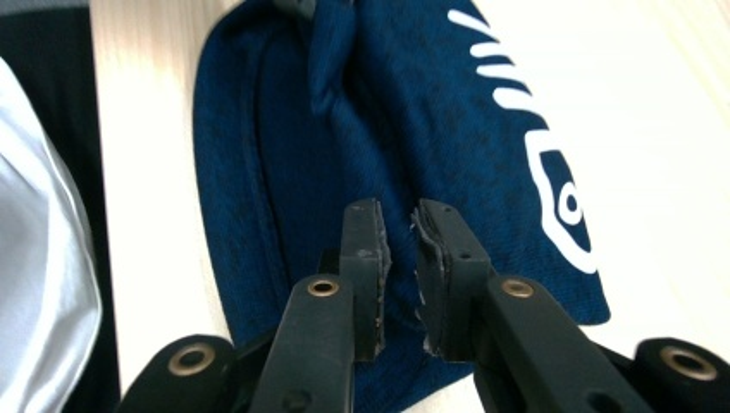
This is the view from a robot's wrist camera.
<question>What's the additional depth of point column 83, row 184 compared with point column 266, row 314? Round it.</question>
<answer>4 in.</answer>
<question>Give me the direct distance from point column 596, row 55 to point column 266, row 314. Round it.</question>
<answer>12 in.</answer>
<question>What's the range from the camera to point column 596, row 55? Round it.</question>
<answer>11 in.</answer>
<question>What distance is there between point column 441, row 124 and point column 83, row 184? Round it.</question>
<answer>10 in.</answer>
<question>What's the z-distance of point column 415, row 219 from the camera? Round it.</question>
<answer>4 in.</answer>
